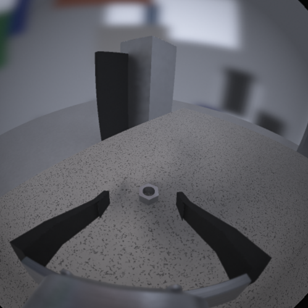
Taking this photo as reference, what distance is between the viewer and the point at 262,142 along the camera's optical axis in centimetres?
38.2

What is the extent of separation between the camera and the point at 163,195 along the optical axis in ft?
0.612

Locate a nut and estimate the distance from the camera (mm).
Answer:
[150,190], 186 mm

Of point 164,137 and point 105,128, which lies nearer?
point 164,137

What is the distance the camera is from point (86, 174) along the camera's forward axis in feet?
0.683

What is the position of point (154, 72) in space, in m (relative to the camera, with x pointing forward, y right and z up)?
(1.251, 0.015, 0.881)

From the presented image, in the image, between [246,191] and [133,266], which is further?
[246,191]

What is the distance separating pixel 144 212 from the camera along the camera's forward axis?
0.161 m

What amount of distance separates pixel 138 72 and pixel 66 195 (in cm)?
148.6

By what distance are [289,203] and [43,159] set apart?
2.039 meters

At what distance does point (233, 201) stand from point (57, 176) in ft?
0.991

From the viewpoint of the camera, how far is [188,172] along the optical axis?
0.232 metres

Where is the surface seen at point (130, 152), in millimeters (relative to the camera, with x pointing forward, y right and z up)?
(275, -49, 4)

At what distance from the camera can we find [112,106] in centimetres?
139.7

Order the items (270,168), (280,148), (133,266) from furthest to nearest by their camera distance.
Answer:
(280,148), (270,168), (133,266)

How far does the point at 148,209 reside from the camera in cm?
16.4

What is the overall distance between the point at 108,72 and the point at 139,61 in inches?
14.37

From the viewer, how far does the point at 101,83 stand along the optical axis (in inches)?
45.67
